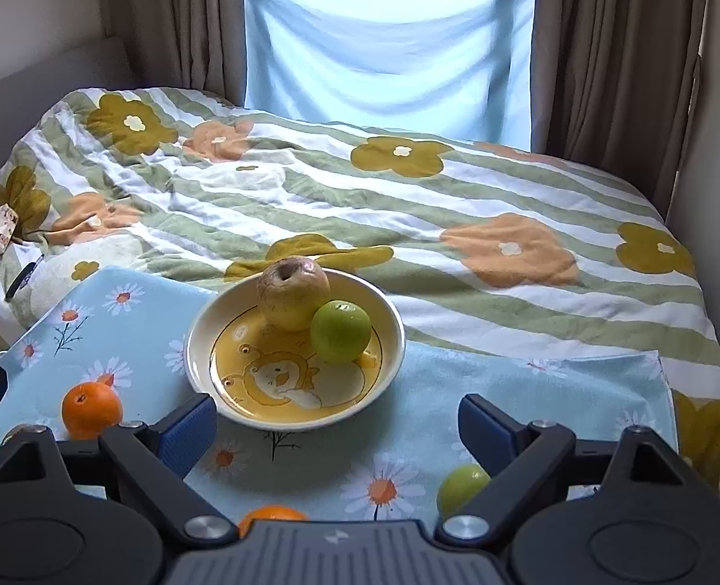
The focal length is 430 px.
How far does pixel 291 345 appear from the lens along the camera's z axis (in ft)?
1.35

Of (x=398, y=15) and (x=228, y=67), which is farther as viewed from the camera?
(x=228, y=67)

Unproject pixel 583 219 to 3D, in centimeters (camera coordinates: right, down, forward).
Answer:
(54.3, -17.5, 95.8)

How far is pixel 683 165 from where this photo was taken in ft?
3.54

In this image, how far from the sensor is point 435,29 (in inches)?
52.42

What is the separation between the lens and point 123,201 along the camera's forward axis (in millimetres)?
1037

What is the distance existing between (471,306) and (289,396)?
44.5 centimetres

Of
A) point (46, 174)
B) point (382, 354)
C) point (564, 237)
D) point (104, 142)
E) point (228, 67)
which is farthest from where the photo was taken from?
point (228, 67)

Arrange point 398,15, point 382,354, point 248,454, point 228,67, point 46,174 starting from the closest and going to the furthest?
1. point 248,454
2. point 382,354
3. point 46,174
4. point 398,15
5. point 228,67

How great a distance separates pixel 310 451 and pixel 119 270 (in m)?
0.36

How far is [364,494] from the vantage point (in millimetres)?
305

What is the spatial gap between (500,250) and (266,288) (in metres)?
0.58

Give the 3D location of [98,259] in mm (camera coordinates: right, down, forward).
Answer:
(-548, -70, 810)

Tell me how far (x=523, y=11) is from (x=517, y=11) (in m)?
0.02

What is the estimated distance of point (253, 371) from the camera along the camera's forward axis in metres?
0.39

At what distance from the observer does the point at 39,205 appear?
0.91 meters

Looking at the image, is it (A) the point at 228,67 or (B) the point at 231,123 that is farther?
(A) the point at 228,67

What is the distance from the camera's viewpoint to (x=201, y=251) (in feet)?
2.84

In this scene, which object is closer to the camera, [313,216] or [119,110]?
[313,216]

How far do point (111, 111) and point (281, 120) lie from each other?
1.844 ft

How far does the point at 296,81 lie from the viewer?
158.6 cm

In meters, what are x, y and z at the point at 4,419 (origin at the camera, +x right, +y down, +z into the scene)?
(-0.359, 0.130, 0.324)

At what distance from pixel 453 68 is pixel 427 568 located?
1.62m
